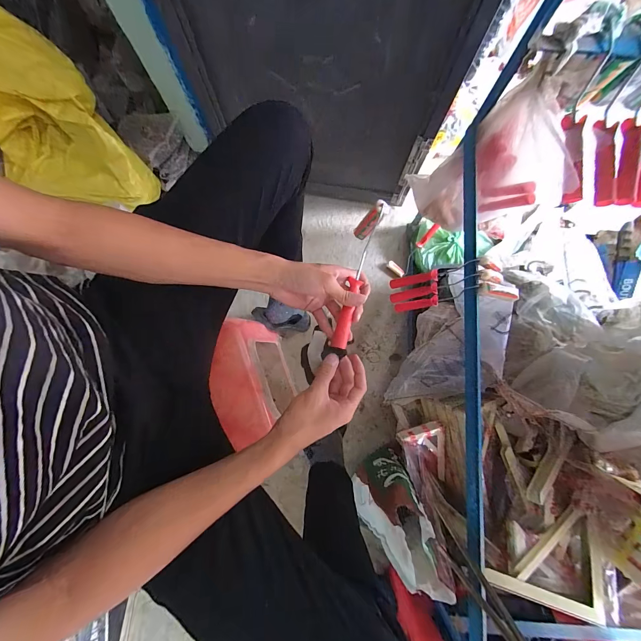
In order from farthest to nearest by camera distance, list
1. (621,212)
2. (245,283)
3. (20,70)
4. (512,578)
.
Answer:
1. (621,212)
2. (20,70)
3. (512,578)
4. (245,283)

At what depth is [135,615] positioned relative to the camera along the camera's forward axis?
0.860m

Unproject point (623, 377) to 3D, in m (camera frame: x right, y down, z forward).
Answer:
(0.577, 0.109, 0.585)

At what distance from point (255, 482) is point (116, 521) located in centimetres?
14.4

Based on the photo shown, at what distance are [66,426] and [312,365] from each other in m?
0.268

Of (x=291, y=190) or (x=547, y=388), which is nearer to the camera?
(x=291, y=190)

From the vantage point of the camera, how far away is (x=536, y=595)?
600mm

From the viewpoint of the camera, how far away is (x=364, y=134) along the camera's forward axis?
824mm

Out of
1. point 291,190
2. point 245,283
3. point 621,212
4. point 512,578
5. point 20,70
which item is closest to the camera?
point 245,283

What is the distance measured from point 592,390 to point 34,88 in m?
1.420

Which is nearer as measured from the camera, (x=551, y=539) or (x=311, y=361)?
(x=311, y=361)

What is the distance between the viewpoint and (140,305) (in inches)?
17.20

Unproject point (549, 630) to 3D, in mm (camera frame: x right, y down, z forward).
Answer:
(440, 595, 591)

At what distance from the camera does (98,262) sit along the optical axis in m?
0.338

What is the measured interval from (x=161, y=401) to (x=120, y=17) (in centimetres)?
89.3

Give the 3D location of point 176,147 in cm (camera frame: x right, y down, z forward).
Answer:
(-43.5, -52.4, 92.8)

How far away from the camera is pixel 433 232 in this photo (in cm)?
94.4

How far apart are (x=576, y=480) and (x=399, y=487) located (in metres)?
0.405

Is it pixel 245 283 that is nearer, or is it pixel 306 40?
pixel 245 283

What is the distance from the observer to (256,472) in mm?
359

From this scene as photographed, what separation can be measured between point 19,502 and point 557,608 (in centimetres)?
87.5

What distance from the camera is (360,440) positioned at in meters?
0.938

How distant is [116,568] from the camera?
0.962 ft
